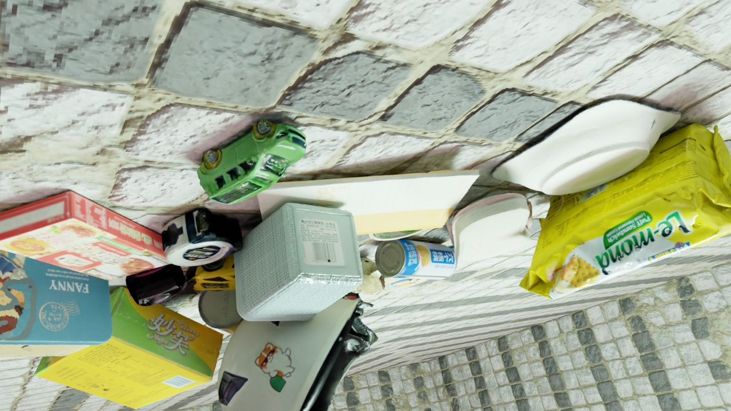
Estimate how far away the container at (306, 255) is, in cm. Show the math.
Endpoints: (234, 261), (360, 261)
Actual span ~ 12.5 cm
Span in the image = 360 - 234 = 126 px
Focal length ~ 520 px
Distance from the camera = focal length * actual span / span in the image = 520 * 12.5 / 126 = 51.6 cm
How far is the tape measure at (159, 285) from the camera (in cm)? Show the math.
Endpoints: (129, 293), (186, 278)
Actual span ~ 6.3 cm
Span in the image = sqrt((186 - 129)**2 + (293 - 278)**2) = 59 px
Distance from the camera = focal length * actual span / span in the image = 520 * 6.3 / 59 = 55.5 cm
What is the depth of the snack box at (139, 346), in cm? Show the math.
Endpoints: (35, 374), (221, 335)
Actual span ~ 25.8 cm
Span in the image = sqrt((221 - 35)**2 + (374 - 335)**2) = 190 px
Distance from the camera = focal length * actual span / span in the image = 520 * 25.8 / 190 = 70.6 cm
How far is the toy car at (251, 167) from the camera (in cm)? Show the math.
Endpoints: (203, 190), (302, 131)
Actual span ~ 8.6 cm
Span in the image = sqrt((302 - 203)**2 + (190 - 131)**2) = 115 px
Distance from the camera = focal length * actual span / span in the image = 520 * 8.6 / 115 = 38.9 cm
